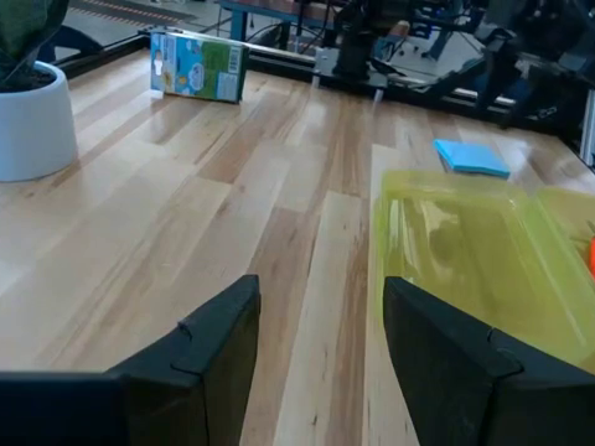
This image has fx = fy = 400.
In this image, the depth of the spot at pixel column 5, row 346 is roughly 20.4 centimeters.
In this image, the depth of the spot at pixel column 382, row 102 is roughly 66.5 centimeters.
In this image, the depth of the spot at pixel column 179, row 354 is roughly 6.3 centimeters.
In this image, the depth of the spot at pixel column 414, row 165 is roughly 48.1 centimeters.
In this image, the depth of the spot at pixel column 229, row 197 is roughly 36.0 centimeters.
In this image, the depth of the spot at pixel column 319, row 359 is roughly 23.2 centimeters.
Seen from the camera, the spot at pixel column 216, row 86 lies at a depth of 53.5 centimeters.
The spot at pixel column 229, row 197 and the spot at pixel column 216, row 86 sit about 24.2 centimeters from each other.
